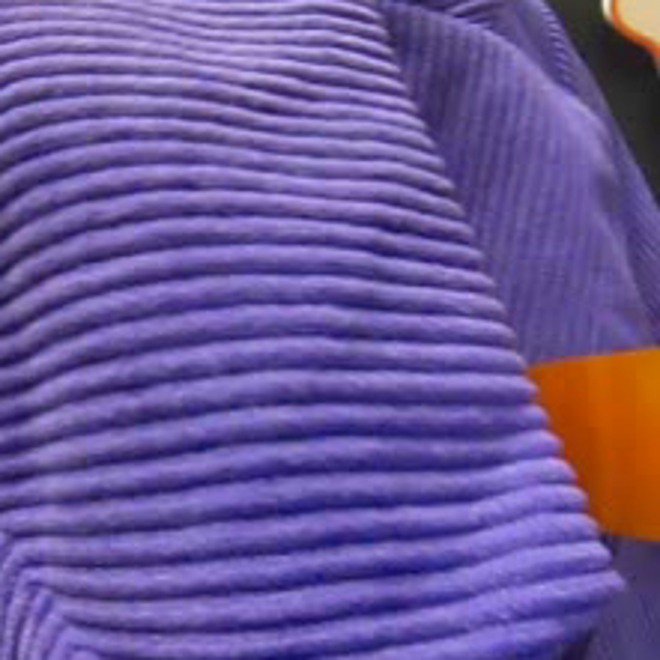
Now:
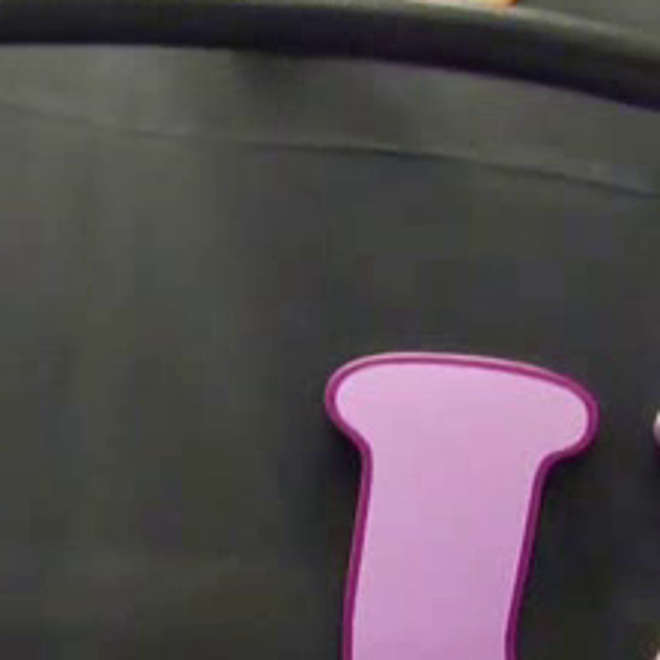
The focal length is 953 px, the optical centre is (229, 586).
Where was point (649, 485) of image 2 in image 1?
hidden
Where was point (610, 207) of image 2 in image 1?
out of view
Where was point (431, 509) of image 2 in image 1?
hidden
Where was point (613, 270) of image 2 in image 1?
out of view
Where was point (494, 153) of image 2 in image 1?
out of view
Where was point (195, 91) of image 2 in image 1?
out of view
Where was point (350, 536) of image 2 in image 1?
out of view
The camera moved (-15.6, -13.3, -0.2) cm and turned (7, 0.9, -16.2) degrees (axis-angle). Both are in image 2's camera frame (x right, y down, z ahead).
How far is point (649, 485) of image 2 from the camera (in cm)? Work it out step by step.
Same point in image 1: hidden, so can't triangulate
Depth by eye ≈ 52.5 cm
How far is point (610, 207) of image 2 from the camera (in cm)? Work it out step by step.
Same point in image 1: out of view, so can't triangulate
Depth by eye ≈ 49.0 cm
